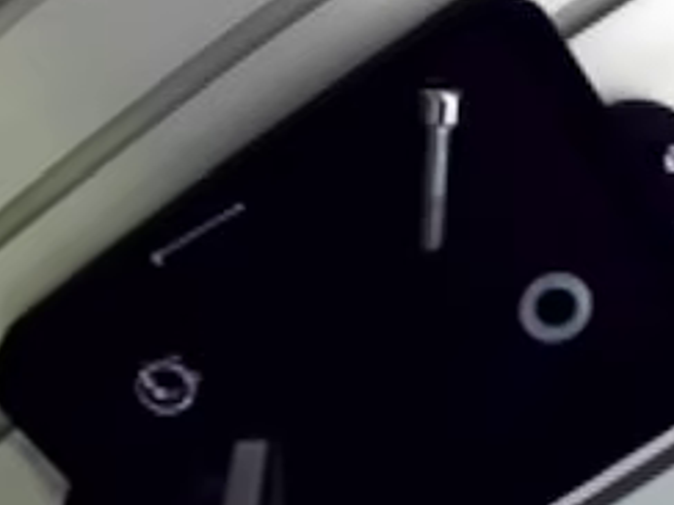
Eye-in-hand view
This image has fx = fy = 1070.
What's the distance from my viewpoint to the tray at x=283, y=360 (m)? The depth is 0.323 metres.
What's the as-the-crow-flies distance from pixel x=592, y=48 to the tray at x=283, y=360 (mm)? 133 millimetres or so.
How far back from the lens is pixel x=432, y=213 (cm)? About 30.7 centimetres.
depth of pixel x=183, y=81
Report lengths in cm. Roughly 30.9 centimetres from the viewpoint.
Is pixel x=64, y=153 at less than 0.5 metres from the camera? Yep
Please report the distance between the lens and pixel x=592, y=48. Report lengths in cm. About 30.5 centimetres.
